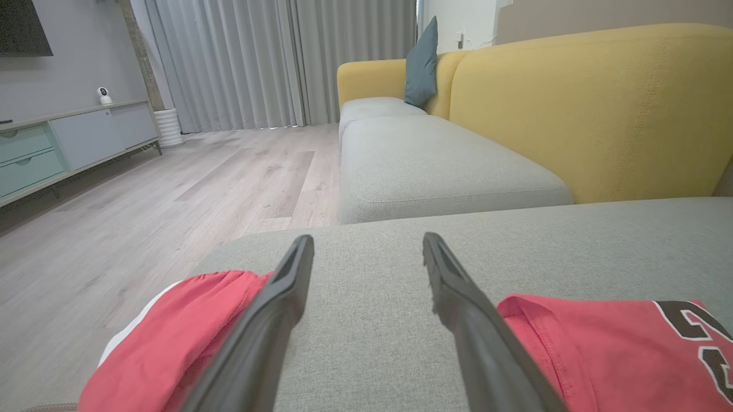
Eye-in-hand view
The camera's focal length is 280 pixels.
> I need to know which is nearer the camera, the point at <280, 320> or the point at <484, 94>. Return JSON.
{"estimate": "point at <280, 320>"}
> So how far away from us is the point at <200, 92> in this picture (centimeters)? Return JSON.
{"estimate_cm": 339.4}
> i need the depth for the point at <125, 382>
Measure in centimeters. Return JSON.
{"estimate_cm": 19.6}
